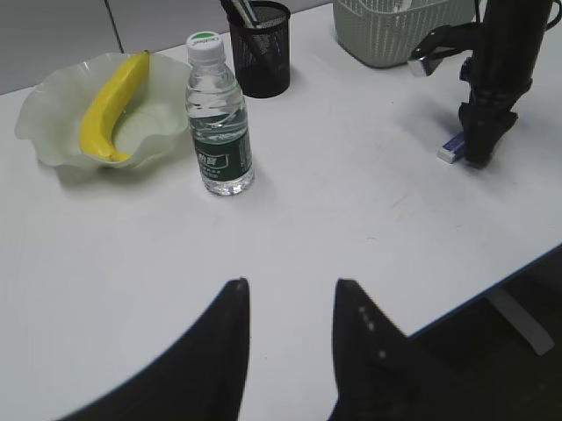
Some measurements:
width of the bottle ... 5.4 cm.
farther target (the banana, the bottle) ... The banana.
